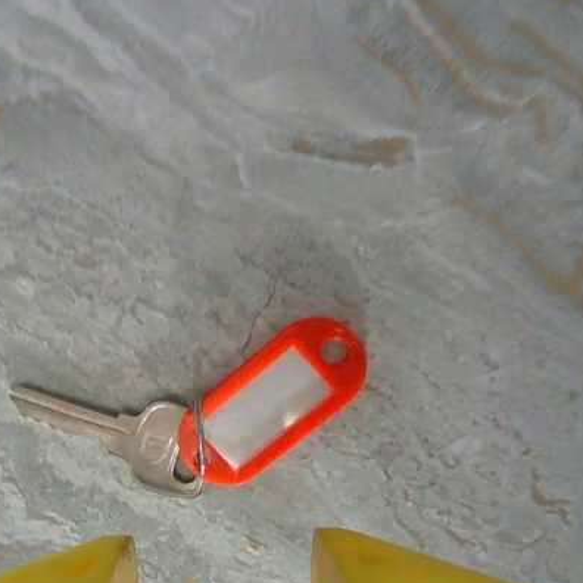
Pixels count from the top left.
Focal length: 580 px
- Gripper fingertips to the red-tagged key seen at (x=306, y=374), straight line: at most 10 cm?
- Yes.
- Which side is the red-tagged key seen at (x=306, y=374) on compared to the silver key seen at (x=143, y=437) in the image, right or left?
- Right.
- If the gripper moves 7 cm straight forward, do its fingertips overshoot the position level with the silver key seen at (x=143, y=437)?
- Yes.
